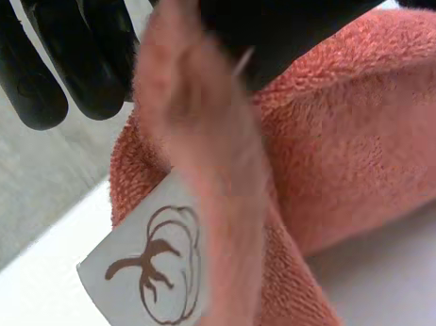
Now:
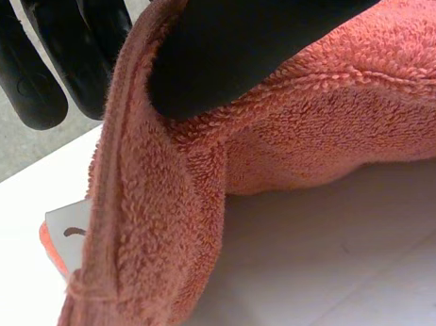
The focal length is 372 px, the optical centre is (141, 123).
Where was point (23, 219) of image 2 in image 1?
out of view
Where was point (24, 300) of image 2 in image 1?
out of view
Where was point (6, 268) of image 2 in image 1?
out of view
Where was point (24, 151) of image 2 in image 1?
out of view
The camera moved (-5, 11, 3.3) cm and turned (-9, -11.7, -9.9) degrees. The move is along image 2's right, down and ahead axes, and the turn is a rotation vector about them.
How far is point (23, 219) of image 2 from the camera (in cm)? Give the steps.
In image 1: out of view, so can't triangulate
Depth ≈ 49.1 cm
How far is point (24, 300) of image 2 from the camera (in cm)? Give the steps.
In image 1: out of view, so can't triangulate
Depth ≈ 33.1 cm
